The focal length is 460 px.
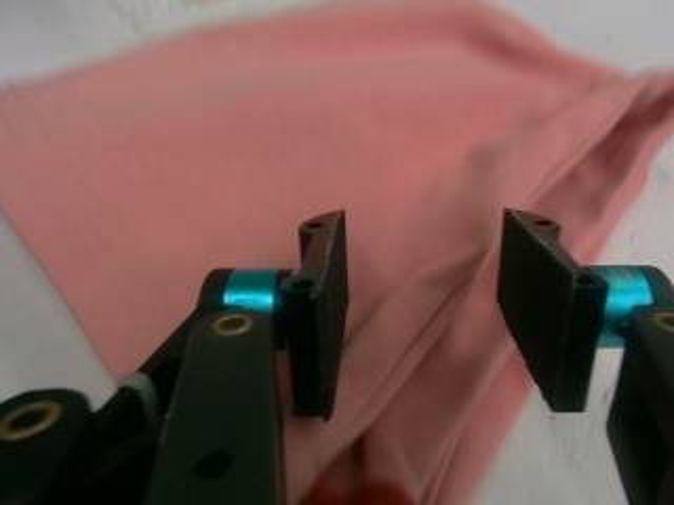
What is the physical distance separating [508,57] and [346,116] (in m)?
0.081

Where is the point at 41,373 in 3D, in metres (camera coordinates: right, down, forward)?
(-0.078, 0.032, 0.129)

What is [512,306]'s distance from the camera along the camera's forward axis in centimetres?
9.5

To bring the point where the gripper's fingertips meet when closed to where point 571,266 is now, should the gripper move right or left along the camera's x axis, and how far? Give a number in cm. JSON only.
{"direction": "right", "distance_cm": 2.1}

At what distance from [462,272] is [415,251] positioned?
18 millimetres

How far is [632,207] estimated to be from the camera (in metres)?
0.156

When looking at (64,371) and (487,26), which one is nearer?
(64,371)

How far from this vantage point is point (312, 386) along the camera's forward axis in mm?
79

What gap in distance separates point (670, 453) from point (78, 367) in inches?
5.15

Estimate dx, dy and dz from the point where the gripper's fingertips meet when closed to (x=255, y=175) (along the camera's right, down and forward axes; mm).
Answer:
(-45, -32, 41)

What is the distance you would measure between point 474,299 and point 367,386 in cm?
4.0

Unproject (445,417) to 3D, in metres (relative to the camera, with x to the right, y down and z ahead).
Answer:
(0.024, 0.037, 0.100)

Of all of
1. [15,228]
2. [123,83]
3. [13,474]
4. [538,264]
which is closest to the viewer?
[13,474]

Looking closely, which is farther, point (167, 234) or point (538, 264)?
point (167, 234)

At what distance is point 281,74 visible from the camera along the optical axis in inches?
7.00

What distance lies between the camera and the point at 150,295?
121 millimetres

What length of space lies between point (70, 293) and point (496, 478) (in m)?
0.117

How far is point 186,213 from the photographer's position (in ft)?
0.460

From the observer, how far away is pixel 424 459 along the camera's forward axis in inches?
3.76

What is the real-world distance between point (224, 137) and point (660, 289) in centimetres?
13.4

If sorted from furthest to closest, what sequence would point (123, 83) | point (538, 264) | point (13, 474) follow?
point (123, 83) → point (538, 264) → point (13, 474)

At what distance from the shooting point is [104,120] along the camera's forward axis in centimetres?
16.7

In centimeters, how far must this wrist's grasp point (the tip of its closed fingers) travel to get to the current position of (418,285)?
1.5

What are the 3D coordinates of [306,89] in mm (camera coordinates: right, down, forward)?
(-11, -61, 172)

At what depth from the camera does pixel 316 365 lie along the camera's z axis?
78 mm

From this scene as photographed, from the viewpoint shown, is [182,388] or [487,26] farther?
[487,26]

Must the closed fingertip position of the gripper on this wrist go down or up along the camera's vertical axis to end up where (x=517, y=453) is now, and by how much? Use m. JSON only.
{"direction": "down", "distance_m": 0.045}
